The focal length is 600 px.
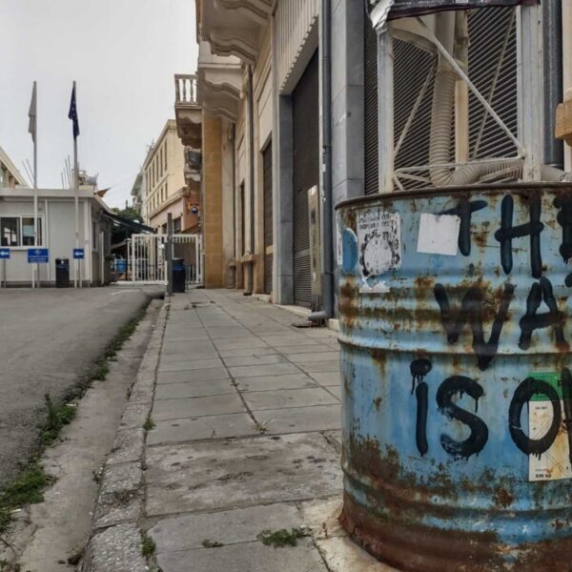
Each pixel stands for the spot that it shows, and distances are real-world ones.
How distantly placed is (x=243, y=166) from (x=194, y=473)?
18.8 m

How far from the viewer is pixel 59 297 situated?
18.1 m

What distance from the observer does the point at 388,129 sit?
7.90ft

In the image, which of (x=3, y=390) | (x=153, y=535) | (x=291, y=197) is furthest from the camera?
(x=291, y=197)

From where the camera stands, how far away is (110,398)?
5.39 metres

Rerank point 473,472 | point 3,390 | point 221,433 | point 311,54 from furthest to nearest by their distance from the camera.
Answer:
point 311,54 → point 3,390 → point 221,433 → point 473,472

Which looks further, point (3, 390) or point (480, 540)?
point (3, 390)

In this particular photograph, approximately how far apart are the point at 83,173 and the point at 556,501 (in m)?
65.1

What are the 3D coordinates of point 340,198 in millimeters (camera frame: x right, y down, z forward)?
(791, -1259, 8688)

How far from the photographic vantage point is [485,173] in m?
2.85

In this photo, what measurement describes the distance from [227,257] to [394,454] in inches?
943

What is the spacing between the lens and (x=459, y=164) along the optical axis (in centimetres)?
241

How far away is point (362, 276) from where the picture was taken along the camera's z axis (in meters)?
2.10

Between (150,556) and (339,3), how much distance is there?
8271 millimetres

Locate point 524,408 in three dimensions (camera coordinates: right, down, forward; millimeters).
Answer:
(730, 374, 1839)

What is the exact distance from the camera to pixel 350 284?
7.16 ft

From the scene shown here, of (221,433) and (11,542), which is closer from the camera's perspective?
(11,542)

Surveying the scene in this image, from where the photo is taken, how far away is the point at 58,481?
133 inches

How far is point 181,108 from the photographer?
27.6 meters

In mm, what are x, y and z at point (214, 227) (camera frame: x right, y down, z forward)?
(-3059, -2492, 25578)

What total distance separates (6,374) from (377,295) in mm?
5060

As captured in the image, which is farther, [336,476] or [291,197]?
[291,197]

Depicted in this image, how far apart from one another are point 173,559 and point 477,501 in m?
1.11
